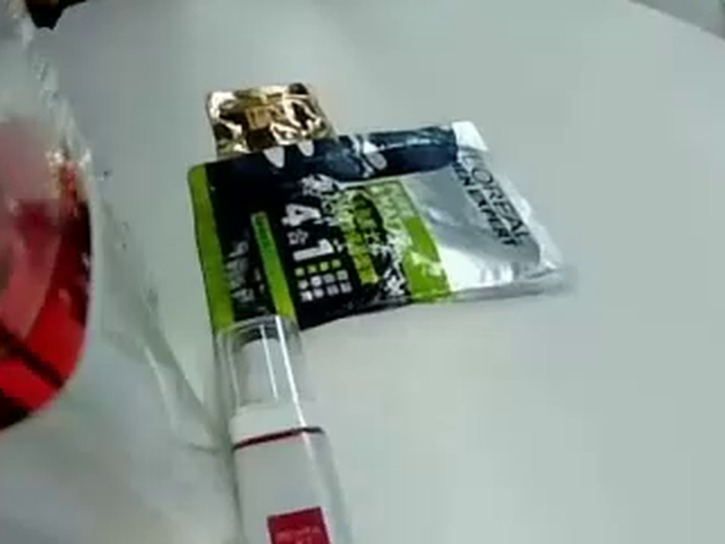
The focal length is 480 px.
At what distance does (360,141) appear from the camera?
248 millimetres

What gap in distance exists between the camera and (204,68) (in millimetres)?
300

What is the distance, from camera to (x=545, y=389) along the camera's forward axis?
16.9 cm

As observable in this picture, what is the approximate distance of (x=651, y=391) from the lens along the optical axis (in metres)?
0.174

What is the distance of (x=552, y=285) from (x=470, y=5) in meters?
0.357

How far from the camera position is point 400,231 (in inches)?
8.08

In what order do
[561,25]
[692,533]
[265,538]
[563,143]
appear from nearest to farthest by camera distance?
[265,538] < [692,533] < [563,143] < [561,25]

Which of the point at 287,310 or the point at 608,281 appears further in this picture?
the point at 608,281

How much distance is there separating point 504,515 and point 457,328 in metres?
0.073

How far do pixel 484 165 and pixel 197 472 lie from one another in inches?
7.95

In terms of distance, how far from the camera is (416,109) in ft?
0.905

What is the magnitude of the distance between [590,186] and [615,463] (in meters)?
0.160

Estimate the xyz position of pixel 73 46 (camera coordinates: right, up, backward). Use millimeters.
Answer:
(-250, 226, -346)

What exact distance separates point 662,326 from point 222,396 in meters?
0.199

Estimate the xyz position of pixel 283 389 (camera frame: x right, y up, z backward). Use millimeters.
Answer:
(-24, -36, -142)

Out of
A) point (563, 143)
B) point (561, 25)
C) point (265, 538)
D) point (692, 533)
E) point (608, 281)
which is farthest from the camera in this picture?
point (561, 25)

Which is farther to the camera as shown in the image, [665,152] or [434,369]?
[665,152]

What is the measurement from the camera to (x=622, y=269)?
214 millimetres

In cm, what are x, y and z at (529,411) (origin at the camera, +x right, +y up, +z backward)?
(6.3, -4.9, -16.3)

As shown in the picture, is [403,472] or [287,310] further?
[287,310]

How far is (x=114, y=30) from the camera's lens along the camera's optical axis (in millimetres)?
360

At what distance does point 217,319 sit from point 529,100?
0.256 m

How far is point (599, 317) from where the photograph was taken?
0.194 metres
